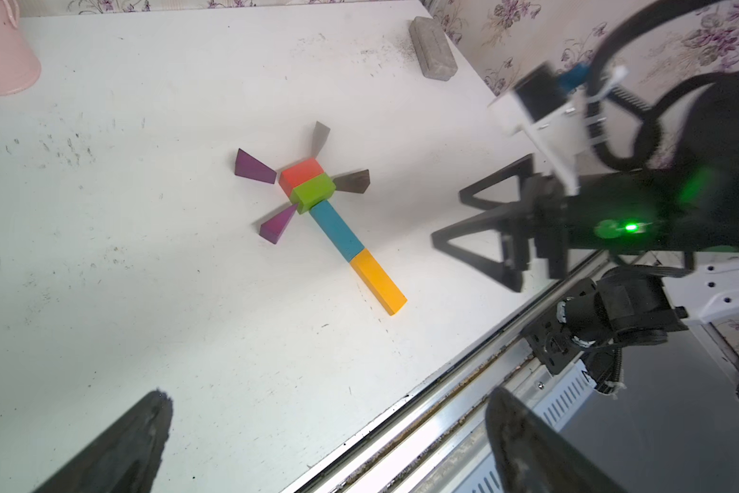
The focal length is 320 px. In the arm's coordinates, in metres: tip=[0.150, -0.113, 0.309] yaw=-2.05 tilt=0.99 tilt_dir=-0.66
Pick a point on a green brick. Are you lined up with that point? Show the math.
Green brick: pixel (316, 189)
Spot straight below the gripper: (256, 409)
Gap right in the picture ≈ 0.055 m
Gap up in the picture ≈ 0.262 m
Picture right, in the arm's axes = (cos(yaw), sin(yaw)) = (cos(-2.05), sin(-2.05)) = (-0.461, -0.887)
Picture up, in the arm's axes = (-sin(yaw), cos(yaw)) = (0.887, -0.461)
Move = gap right × picture right + gap up × picture up = 0.055 × (-0.461, -0.887) + 0.262 × (0.887, -0.461) = (0.207, -0.170) m
Target = tip + move = (0.150, -0.113) + (0.207, -0.170) = (0.357, -0.283) m
Length of the move = √(0.207² + (-0.170)²) = 0.268 m
Lined up (within 0.02 m)? 0.268 ≥ 0.02, so no
